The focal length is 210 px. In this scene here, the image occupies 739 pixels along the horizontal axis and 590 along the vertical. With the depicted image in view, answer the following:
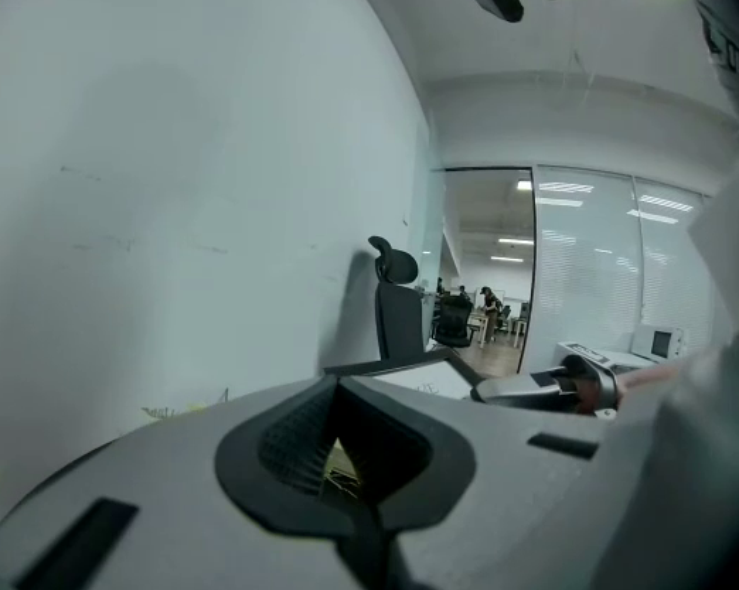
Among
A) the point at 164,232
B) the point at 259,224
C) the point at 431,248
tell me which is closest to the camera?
the point at 164,232

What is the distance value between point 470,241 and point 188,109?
5722 millimetres

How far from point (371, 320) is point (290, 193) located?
69.3 centimetres

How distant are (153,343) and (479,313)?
5742mm

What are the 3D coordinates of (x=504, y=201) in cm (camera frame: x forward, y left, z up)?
(403.8, -294.6, 192.4)

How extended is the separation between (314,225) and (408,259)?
0.487 metres

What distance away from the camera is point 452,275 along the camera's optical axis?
16.425 ft

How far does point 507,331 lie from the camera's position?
4800mm

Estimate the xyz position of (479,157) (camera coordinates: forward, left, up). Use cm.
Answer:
(185.0, -116.0, 136.2)

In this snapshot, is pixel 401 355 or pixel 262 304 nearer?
pixel 262 304

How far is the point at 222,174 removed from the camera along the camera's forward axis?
31.2 cm

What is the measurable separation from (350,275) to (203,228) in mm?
536

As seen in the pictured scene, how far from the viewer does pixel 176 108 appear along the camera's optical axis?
0.631 ft

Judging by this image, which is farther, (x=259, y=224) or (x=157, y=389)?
(x=259, y=224)

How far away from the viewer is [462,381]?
202 mm

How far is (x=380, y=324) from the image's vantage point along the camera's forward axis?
1.948ft

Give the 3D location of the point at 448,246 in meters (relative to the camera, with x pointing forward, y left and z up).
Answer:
(4.473, -1.704, 1.012)

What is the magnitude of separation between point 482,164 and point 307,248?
218.5 centimetres

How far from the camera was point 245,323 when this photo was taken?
42.3 cm

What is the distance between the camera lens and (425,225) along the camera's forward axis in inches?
61.49

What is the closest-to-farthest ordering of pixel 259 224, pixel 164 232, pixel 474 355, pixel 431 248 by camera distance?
1. pixel 164 232
2. pixel 259 224
3. pixel 431 248
4. pixel 474 355

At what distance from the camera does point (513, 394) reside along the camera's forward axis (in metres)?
0.156
